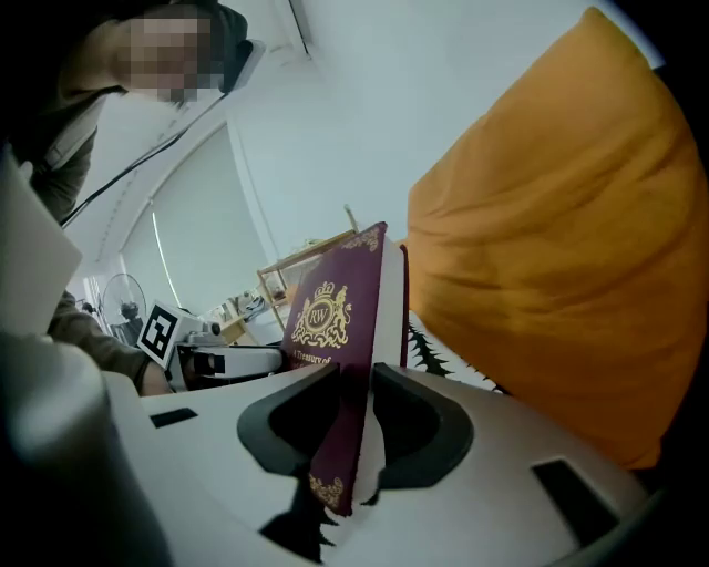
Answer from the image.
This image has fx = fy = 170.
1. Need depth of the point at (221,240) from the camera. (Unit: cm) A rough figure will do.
It's 137 centimeters away.
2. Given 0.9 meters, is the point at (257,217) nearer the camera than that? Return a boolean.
false
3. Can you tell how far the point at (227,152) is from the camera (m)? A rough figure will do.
About 1.19 meters.
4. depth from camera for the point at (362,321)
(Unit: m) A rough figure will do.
That's 0.11 meters.
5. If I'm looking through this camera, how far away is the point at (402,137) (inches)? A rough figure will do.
37 inches or so.
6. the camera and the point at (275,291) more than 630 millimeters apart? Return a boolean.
true
